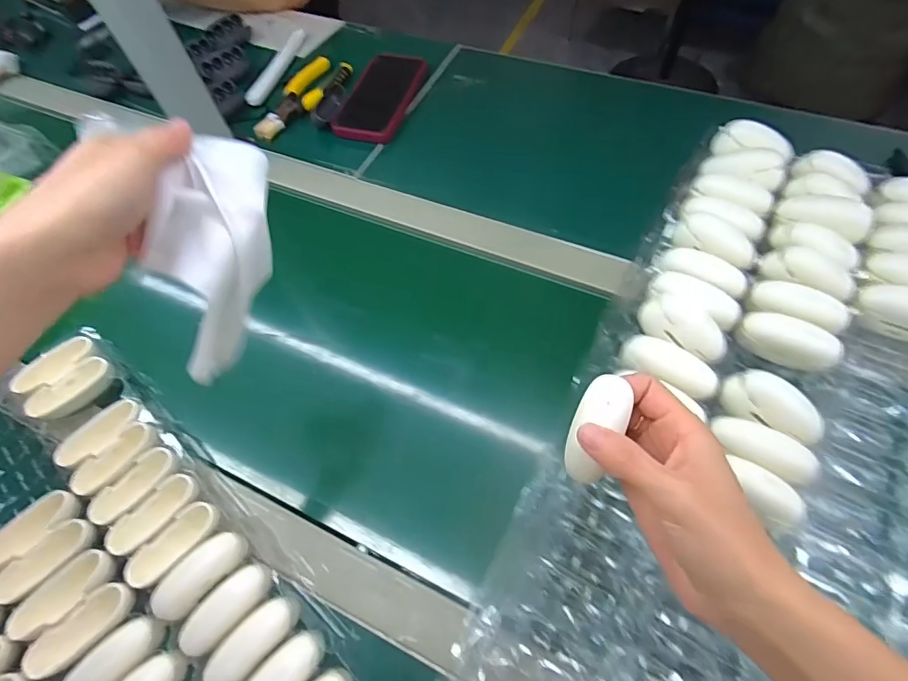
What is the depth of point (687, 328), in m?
0.354
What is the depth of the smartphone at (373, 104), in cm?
61.5
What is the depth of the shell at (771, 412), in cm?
33.4
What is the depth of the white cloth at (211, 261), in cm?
28.7
